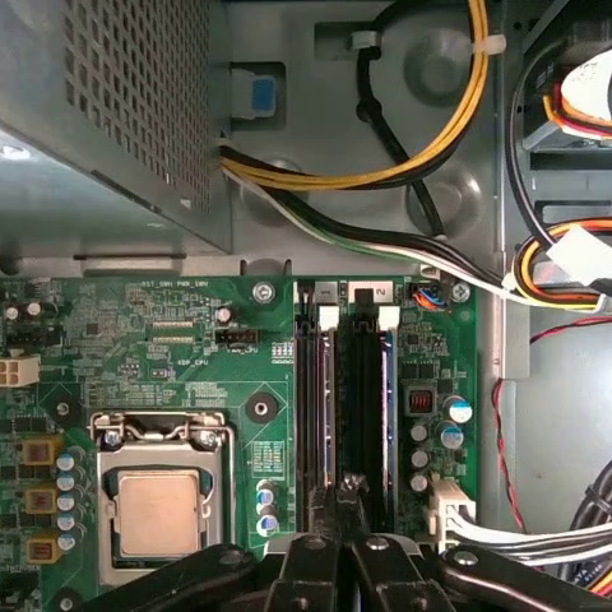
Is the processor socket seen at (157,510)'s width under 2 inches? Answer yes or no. Yes
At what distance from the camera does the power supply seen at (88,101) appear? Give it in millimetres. 72
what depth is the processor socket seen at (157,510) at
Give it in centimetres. 18.4
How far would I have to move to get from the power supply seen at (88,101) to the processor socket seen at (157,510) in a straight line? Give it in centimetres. 15.4
